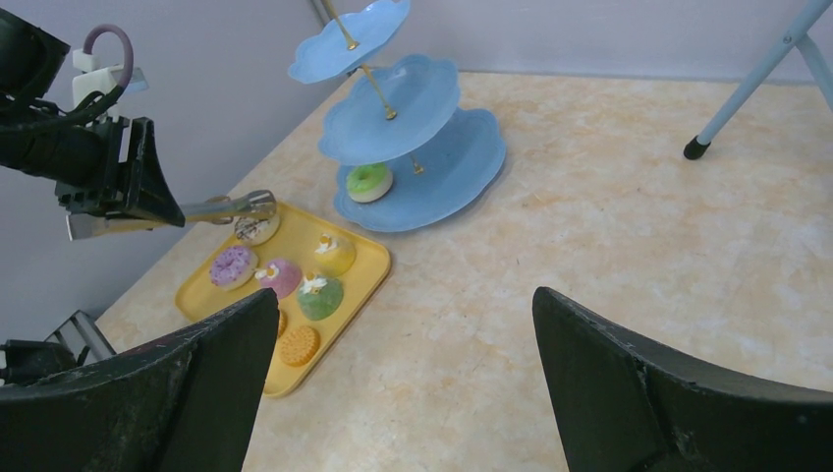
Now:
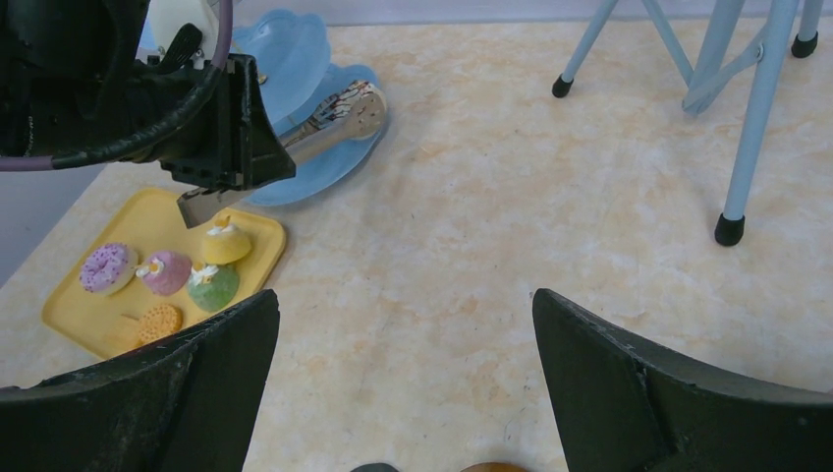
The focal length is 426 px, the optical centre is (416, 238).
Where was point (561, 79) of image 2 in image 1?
[696, 140]
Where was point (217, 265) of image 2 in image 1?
[326, 279]
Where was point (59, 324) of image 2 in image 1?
[186, 308]
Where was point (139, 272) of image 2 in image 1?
[258, 275]
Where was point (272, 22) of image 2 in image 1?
[408, 65]
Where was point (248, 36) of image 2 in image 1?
[384, 76]
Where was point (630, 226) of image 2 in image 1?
[767, 308]
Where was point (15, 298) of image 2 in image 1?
[158, 279]
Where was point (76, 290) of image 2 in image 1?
[204, 281]
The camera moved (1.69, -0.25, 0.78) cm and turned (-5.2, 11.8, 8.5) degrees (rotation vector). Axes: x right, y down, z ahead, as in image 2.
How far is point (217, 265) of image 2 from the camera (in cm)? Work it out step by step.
Same point in image 1: (326, 279)
Lens distortion: small
With the camera's turn undone = (326, 279) rotated by (5.2, -11.8, -8.5) degrees = (235, 262)
Shift in x = 235 − 217 = 18 px
Pixels from centre = 235 − 416 = -181 px
Depth = (focal length × move right − pixels from centre × move ahead) / shift = (426 × 1.69 − (-181) × 0.78) / 18 = (719.94 − (-141.18)) / 18 = 861.12 / 18 = 47.8 cm
